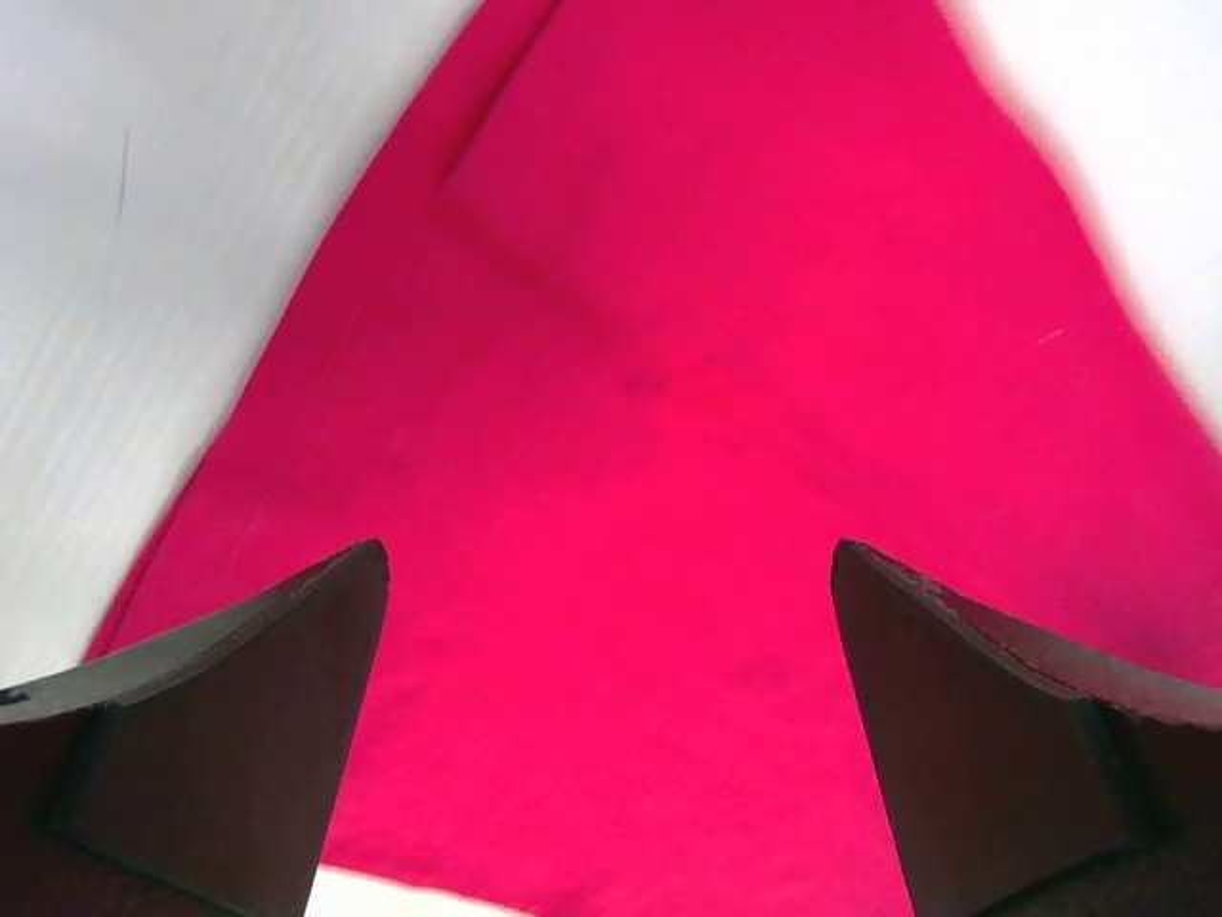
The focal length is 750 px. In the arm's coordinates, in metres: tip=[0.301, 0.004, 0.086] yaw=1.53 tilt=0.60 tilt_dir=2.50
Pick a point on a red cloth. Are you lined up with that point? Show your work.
Red cloth: at (694, 295)
Where the gripper would land if lowered vertically: (515, 435)
Offset right in the image ≈ 0.055 m
Offset up in the image ≈ 0.037 m
Image right, in the arm's axes = (cos(yaw), sin(yaw)) = (cos(1.53), sin(1.53)) = (0.041, 0.999)
Image up, in the arm's axes = (-sin(yaw), cos(yaw)) = (-0.999, 0.041)
Move = offset right · image right + offset up · image up = 0.055 · (0.041, 0.999) + 0.037 · (-0.999, 0.041) = (-0.035, 0.056) m
New position = tip + move = (0.301, 0.004) + (-0.035, 0.056) = (0.266, 0.060) m
Length of the move = √((-0.035)² + 0.056²) = 0.066 m
Lined up (within 0.02 m)? 0.066 ≥ 0.02, so no
